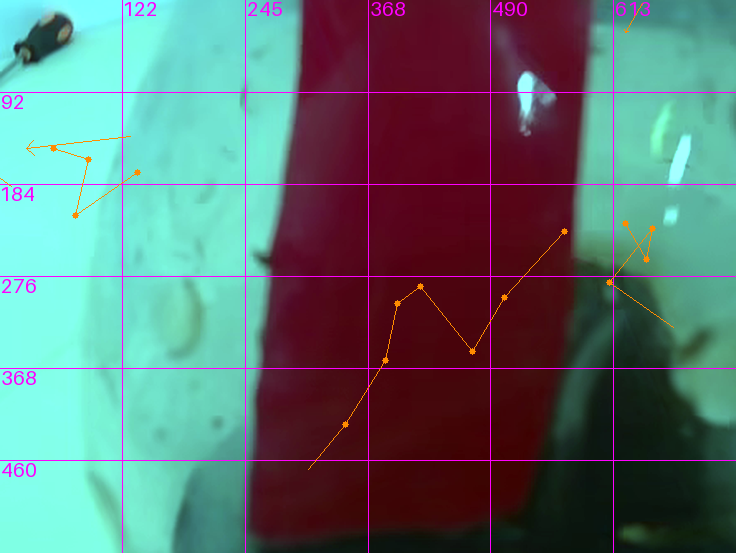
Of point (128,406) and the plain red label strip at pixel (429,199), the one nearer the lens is the plain red label strip at pixel (429,199).
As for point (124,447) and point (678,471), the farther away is point (124,447).
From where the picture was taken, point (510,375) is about 0.10 m away.
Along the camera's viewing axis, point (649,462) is 0.09 m out.
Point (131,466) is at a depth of 0.16 m.
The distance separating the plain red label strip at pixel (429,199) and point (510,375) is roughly 0.04 m.
